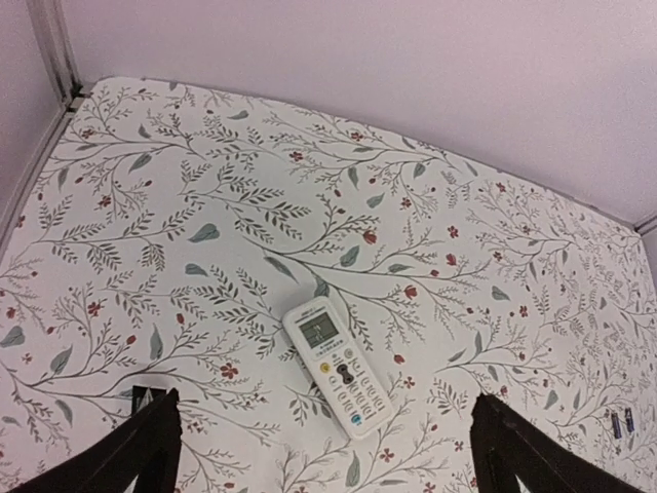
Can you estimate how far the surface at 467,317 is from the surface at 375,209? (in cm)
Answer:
16.5cm
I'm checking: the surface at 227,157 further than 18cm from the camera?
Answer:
yes
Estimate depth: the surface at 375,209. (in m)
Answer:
0.400m
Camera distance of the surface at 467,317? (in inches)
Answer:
14.6in
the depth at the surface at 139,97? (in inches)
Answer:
15.1in
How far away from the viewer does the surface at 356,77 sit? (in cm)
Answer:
40.2cm
